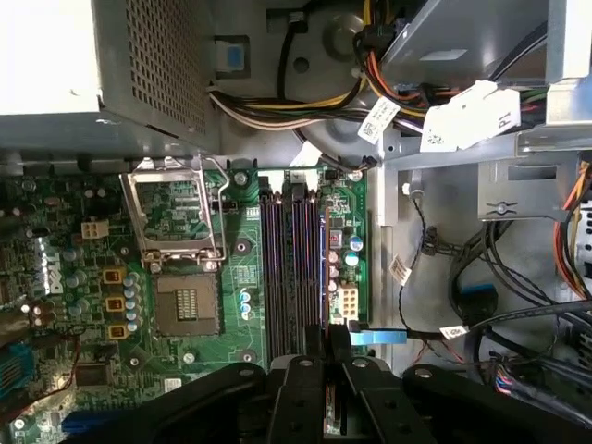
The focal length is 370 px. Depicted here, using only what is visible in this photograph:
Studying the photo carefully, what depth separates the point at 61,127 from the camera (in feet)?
0.346

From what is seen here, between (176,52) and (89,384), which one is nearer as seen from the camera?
(176,52)

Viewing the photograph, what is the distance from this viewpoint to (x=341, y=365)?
118 mm

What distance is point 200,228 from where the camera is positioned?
233mm

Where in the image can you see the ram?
[330, 413]

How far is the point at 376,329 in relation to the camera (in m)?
0.228

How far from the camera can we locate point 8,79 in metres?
0.085

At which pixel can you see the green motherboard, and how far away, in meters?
(236,278), 0.238 meters

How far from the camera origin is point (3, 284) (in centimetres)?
23.4

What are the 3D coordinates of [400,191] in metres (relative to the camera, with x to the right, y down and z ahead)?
(0.070, -0.024, 0.246)

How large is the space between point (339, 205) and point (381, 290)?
0.068 metres

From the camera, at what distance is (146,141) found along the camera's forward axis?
5.85 inches

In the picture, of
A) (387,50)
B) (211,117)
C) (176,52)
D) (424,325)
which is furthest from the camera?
(424,325)

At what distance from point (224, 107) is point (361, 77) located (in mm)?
80

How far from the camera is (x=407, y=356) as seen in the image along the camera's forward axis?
262 mm

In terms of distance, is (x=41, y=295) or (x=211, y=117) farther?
(x=41, y=295)

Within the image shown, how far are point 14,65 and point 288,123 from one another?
0.156 meters

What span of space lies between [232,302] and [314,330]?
10.4cm

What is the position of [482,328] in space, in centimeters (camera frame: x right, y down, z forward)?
(11.3, 6.3, 22.1)
